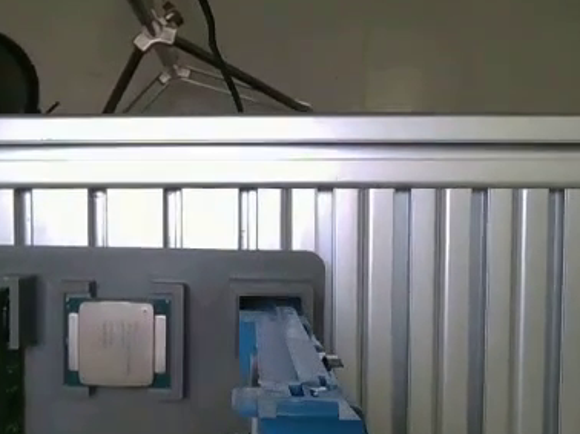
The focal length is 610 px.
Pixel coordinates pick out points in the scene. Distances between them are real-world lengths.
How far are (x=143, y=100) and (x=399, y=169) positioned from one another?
782 millimetres

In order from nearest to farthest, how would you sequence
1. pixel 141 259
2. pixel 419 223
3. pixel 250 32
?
1. pixel 141 259
2. pixel 419 223
3. pixel 250 32

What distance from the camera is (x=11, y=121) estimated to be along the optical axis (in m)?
0.312

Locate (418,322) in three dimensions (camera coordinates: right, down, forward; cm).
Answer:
(6.7, 5.6, 32.3)

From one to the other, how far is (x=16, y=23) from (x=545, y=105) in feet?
3.246

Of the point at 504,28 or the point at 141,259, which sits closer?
the point at 141,259

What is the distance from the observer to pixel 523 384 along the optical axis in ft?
1.066

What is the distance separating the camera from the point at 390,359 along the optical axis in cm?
32.0

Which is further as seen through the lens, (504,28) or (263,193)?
(504,28)

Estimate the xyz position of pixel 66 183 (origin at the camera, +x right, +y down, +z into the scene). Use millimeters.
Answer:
(-117, -18, 312)

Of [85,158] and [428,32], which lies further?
[428,32]

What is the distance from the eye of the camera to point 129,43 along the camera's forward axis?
1126mm

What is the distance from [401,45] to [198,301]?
96.8 centimetres

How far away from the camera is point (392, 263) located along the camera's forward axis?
0.324 meters

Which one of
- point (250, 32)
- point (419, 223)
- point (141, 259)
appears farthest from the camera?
point (250, 32)

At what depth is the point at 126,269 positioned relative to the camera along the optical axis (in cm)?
30.4

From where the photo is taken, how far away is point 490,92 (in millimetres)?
1176

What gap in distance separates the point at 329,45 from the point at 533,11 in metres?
0.384

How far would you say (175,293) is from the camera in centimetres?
29.8

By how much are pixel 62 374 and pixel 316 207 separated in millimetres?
156

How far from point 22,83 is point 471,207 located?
96.2cm

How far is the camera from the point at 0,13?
3.641 ft

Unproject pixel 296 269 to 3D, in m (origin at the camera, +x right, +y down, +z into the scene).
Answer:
(0.003, 0.027, 0.312)
